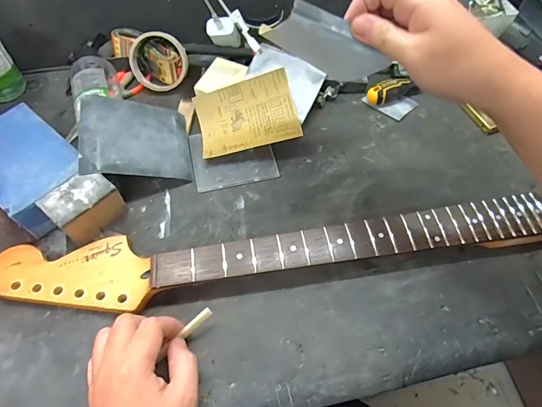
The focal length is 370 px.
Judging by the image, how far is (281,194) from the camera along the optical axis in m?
0.484

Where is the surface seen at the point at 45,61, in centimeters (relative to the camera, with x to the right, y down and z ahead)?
(-36.2, -22.9, 59.9)

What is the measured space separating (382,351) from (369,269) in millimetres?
90

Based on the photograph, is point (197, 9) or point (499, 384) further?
point (499, 384)

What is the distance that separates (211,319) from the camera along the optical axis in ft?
1.286

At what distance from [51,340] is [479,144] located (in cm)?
60.4

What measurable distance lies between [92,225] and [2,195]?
10.0cm

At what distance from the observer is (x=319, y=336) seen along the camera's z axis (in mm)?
386

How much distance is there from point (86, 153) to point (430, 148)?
46.0 centimetres

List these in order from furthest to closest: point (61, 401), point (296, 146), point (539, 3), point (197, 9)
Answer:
1. point (539, 3)
2. point (197, 9)
3. point (296, 146)
4. point (61, 401)

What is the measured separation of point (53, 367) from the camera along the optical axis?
37.5cm

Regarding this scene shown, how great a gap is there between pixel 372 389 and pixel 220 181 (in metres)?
0.306

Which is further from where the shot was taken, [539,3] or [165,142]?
[539,3]

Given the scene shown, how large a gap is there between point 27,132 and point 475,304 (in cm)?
58.0

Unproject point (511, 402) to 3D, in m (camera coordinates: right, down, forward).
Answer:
(0.669, 0.552, 0.996)

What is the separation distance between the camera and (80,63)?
562mm

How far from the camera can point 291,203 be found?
47.6 cm

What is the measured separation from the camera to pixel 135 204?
0.481 metres

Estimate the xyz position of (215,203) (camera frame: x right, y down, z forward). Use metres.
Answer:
(-0.071, 0.000, 0.478)

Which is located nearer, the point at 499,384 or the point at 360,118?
the point at 360,118

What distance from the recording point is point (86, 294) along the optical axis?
403 mm

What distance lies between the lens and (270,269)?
0.400m

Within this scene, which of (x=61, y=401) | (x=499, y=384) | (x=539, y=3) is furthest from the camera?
(x=499, y=384)
